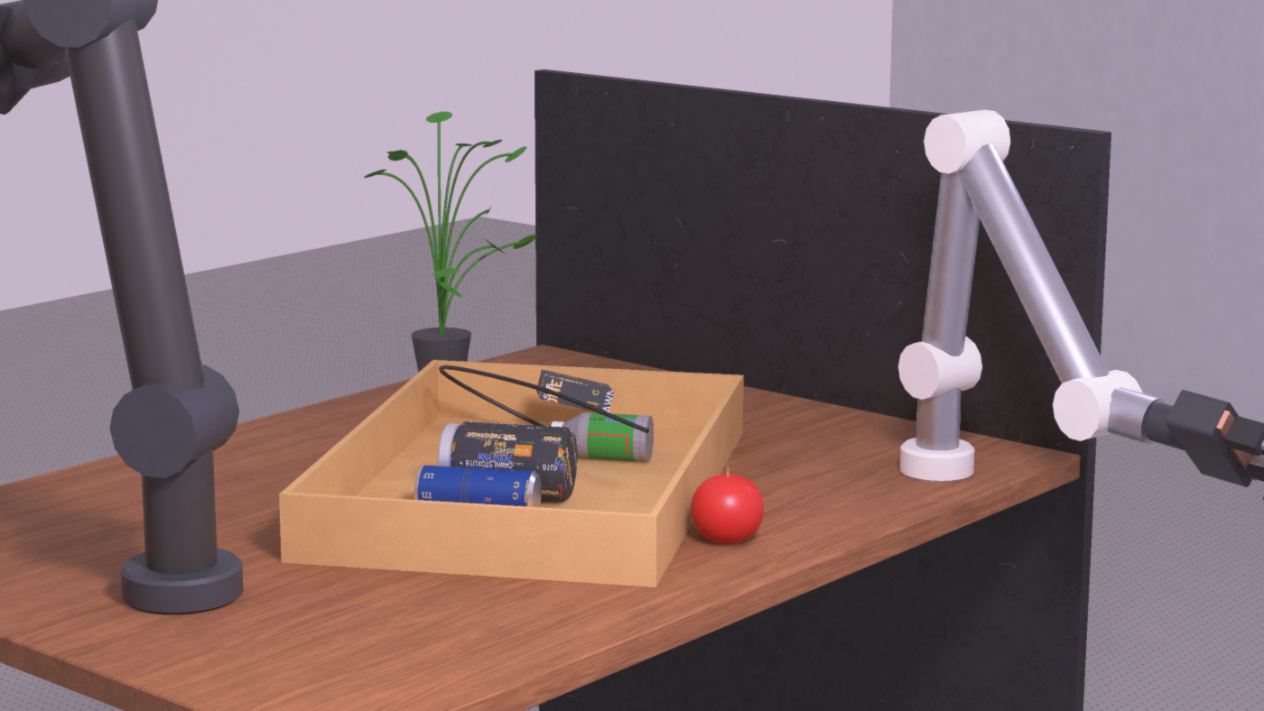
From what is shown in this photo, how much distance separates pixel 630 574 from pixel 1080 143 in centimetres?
81.7

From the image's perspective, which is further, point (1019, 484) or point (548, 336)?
point (548, 336)

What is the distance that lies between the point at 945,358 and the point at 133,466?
96.3 cm

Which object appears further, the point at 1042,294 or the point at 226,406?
the point at 1042,294

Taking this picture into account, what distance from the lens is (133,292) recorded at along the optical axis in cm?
237.8

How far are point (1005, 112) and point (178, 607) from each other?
502.1 centimetres

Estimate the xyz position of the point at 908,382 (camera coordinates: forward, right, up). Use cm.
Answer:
(287.5, 32.3, -3.1)

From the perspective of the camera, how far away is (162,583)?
7.930 feet

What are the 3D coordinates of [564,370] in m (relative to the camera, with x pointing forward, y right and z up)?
(3.100, -0.085, -0.019)

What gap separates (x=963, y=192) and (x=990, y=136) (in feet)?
0.230

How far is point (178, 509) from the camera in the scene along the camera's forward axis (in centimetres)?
242.3

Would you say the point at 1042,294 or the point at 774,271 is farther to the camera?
the point at 774,271

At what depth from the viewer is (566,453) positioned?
2.757m

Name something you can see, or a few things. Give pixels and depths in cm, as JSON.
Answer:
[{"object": "bottle", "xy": [611, 437], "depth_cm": 292.1}]

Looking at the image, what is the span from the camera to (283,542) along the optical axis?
257.9cm

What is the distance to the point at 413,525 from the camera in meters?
2.546

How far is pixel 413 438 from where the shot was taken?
3.034m

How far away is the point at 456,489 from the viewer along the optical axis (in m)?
2.709
